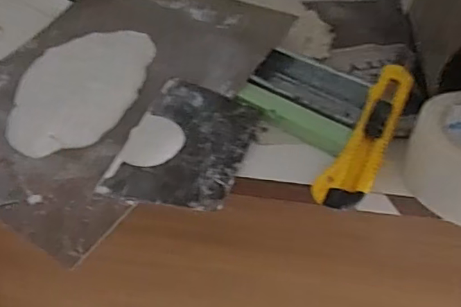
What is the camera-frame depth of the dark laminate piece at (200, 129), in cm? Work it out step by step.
Opposite edges: (202, 86), (145, 202)
Physical size across the view ~ 10.6 cm
Size in pixels = sqrt((202 - 145)**2 + (202 - 86)**2) = 129 px
Focal length ~ 530 px
Distance = focal length * physical size / size in pixels = 530 * 10.6 / 129 = 43.6 cm
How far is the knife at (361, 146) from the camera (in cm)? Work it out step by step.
Opposite edges: (410, 72), (327, 207)
Physical size across the view ~ 12.4 cm
Size in pixels = sqrt((410 - 327)**2 + (207 - 72)**2) = 158 px
Distance = focal length * physical size / size in pixels = 530 * 12.4 / 158 = 41.6 cm
